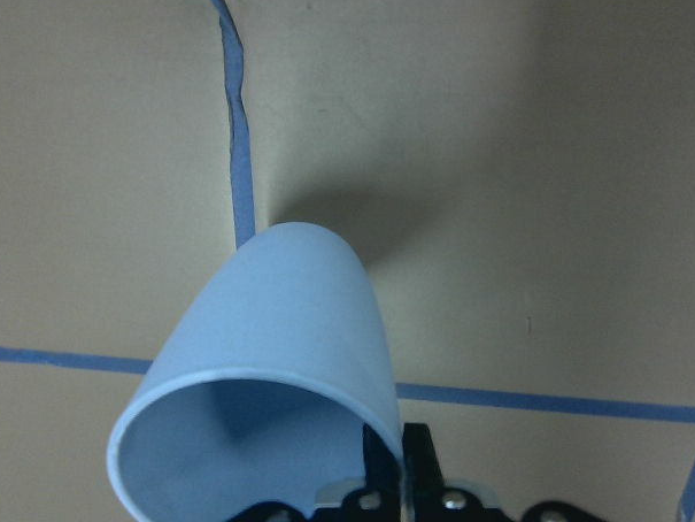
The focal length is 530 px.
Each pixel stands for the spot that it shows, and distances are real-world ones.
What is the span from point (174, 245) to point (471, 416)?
181mm

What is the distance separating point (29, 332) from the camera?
30.2cm

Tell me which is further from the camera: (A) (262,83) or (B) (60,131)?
(B) (60,131)

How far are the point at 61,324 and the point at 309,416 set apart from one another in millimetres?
181

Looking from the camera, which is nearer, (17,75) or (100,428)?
(17,75)

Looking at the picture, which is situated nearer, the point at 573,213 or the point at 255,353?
the point at 255,353

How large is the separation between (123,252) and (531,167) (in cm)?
20.3

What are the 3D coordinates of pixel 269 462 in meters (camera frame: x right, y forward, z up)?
(-0.026, 0.176, -0.067)

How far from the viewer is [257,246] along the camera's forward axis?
185 mm

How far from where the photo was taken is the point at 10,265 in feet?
0.937

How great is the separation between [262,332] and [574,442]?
22.2cm

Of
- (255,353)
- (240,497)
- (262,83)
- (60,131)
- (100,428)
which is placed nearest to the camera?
(255,353)

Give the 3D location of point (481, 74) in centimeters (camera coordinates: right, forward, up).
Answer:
(5.6, 21.9, 7.7)

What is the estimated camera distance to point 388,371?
15.9 centimetres

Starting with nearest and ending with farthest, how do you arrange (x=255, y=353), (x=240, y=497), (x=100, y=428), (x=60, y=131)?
(x=255, y=353) → (x=240, y=497) → (x=60, y=131) → (x=100, y=428)

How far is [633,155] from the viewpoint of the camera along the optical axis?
0.224 metres

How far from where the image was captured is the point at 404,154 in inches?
9.30

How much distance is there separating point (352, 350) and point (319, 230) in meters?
0.075

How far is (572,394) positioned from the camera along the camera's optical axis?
0.274 metres

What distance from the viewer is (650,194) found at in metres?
0.229

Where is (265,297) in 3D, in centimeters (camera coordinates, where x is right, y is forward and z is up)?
(-2.3, 15.1, -1.0)

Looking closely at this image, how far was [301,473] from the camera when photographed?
174mm

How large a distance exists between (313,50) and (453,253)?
110 mm
